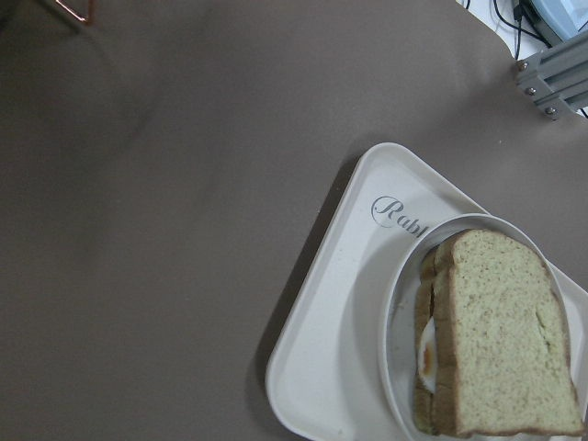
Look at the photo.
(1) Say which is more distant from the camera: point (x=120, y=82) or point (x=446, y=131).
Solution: Point (x=446, y=131)
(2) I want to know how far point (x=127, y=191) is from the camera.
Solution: Roughly 25.4 cm
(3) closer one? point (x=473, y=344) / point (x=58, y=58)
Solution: Point (x=58, y=58)
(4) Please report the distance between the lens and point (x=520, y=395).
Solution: Roughly 29.1 cm
